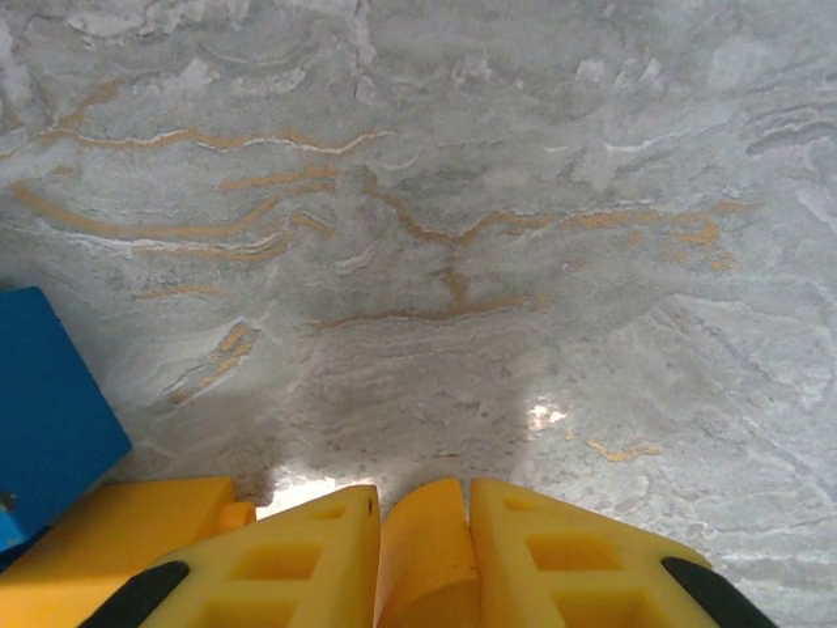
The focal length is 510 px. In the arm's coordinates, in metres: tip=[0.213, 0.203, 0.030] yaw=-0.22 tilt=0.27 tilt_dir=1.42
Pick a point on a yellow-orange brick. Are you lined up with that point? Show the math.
Yellow-orange brick: pixel (419, 518)
Where the gripper would land: (426, 474)
Offset right in the image ≈ -0.001 m
Offset up in the image ≈ -0.005 m
Image right, in the arm's axes = (cos(yaw), sin(yaw)) = (cos(-0.22), sin(-0.22)) = (0.976, -0.218)
Image up, in the arm's axes = (-sin(yaw), cos(yaw)) = (0.218, 0.976)
Move = offset right × image right + offset up × image up = -0.001 × (0.976, -0.218) + (-0.005) × (0.218, 0.976) = (-0.002, -0.005) m
Goal = tip + move = (0.213, 0.203) + (-0.002, -0.005) = (0.211, 0.198) m
Distance to move = √((-0.002)² + (-0.005)²) = 0.005 m
Lined up (within 0.02 m)? 0.005 < 0.02, so yes
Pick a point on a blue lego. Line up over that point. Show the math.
Blue lego: pixel (46, 406)
Where the gripper would land: (426, 474)
Offset right in the image ≈ -0.068 m
Offset up in the image ≈ 0.021 m
Image right, in the arm's axes = (cos(yaw), sin(yaw)) = (cos(-0.22), sin(-0.22)) = (0.976, -0.218)
Image up, in the arm's axes = (-sin(yaw), cos(yaw)) = (0.218, 0.976)
Move = offset right × image right + offset up × image up = -0.068 × (0.976, -0.218) + 0.021 × (0.218, 0.976) = (-0.062, 0.035) m
Goal = tip + move = (0.213, 0.203) + (-0.062, 0.035) = (0.151, 0.238) m
Distance to move = √((-0.062)² + 0.035²) = 0.071 m
Lined up to begin with (within 0.02 m)? 0.071 ≥ 0.02, so no
